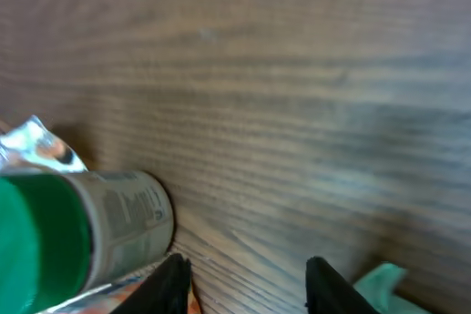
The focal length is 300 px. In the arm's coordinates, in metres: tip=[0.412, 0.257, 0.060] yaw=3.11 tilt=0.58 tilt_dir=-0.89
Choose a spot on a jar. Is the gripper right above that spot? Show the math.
Jar: at (66, 230)
Where the gripper would land: (305, 227)
Offset right in the image ~ -0.088 m
Offset up in the image ~ 0.004 m
Image right, in the arm's axes = (cos(yaw), sin(yaw)) = (cos(3.11), sin(3.11)) = (-1.000, 0.032)
Image up, in the arm's axes = (-sin(yaw), cos(yaw)) = (-0.032, -1.000)
Move = offset right * image right + offset up * image up = -0.088 * (-1.000, 0.032) + 0.004 * (-0.032, -1.000) = (0.088, -0.007) m
New position = tip + move = (0.412, 0.257) + (0.088, -0.007) = (0.500, 0.250) m
Length of the move = sqrt(0.088**2 + (-0.007)**2) = 0.088 m
Lined up (within 0.02 m)? 0.088 >= 0.02, so no
